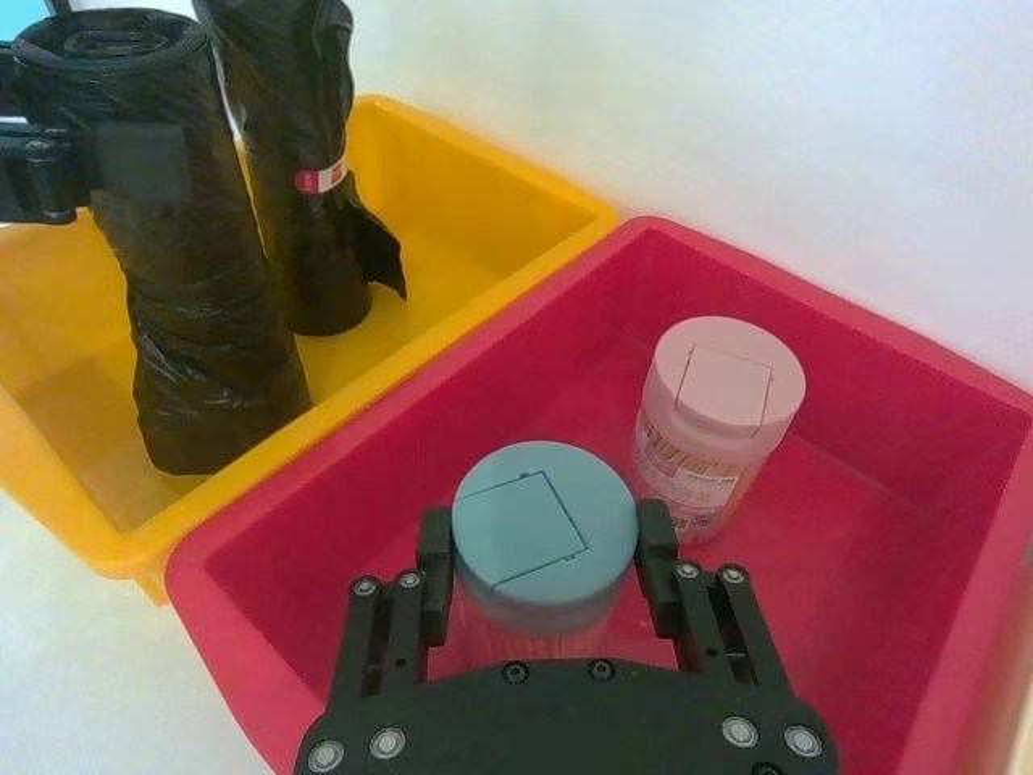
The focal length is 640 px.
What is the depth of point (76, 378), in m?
0.289
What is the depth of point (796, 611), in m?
0.233
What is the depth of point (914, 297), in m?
0.245
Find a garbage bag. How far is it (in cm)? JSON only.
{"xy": [220, 378], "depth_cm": 23.1}
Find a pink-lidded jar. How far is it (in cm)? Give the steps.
Position in the image: (722, 394)
Edges: (642, 393), (766, 459)
Apparent size = sqrt((766 - 642)**2 + (459 - 393)**2) = 140 px
Physical size ~ 4.5 cm
Depth = focal length * physical size / apparent size = 640 * 4.5 / 140 = 20.6 cm
